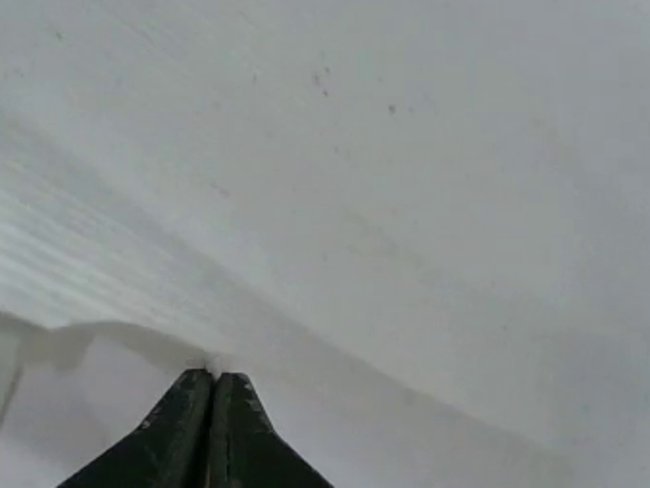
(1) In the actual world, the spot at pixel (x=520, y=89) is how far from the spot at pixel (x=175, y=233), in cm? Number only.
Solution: 22.1
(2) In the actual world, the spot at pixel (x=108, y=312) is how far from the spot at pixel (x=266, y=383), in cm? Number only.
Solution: 7.5
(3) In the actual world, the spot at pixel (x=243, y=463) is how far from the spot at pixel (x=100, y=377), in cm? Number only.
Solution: 16.3
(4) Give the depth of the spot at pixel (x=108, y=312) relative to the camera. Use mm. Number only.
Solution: 244
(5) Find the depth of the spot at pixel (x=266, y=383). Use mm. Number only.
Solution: 291
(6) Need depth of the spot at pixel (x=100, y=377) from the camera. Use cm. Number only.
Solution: 24.1
